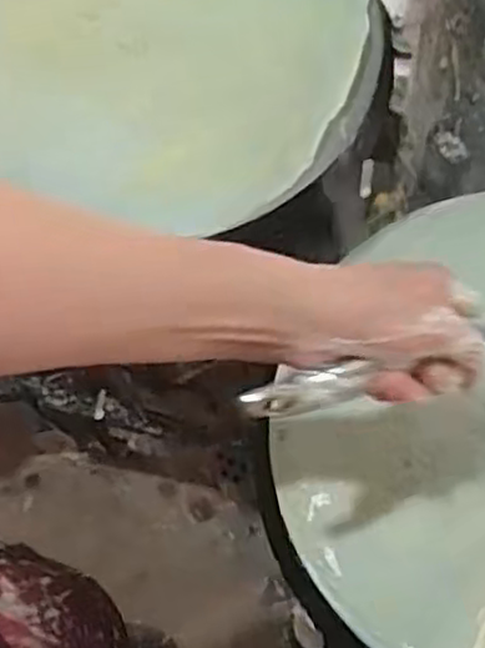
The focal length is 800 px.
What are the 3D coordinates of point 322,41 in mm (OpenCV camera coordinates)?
(65, -219, 678)

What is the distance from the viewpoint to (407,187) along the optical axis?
2.442 feet

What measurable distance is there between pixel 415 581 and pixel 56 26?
0.535 m

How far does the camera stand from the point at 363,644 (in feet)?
1.671

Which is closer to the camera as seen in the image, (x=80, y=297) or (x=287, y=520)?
(x=80, y=297)

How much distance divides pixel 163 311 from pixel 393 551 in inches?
9.86

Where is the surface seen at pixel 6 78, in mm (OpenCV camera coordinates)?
(-191, -196, 721)

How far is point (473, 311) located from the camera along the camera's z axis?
1.422 feet

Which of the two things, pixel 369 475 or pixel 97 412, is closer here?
pixel 369 475

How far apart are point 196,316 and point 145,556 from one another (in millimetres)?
1045

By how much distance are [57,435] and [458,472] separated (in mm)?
1007

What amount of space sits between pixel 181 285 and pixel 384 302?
3.89 inches

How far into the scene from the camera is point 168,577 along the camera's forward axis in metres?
1.322

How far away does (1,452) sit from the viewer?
141.6cm

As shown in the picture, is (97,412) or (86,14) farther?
(97,412)

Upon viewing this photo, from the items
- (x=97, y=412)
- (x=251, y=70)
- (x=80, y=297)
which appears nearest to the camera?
(x=80, y=297)

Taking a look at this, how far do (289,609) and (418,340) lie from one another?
39.01 inches

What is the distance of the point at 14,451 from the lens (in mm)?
1416

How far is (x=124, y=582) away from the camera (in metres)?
1.326

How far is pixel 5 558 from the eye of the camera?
63.5 centimetres

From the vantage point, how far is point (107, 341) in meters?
0.383

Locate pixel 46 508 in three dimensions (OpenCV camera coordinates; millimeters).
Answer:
(-338, 321, 1384)

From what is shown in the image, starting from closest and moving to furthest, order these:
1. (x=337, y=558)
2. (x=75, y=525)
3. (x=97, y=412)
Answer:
(x=337, y=558) < (x=97, y=412) < (x=75, y=525)
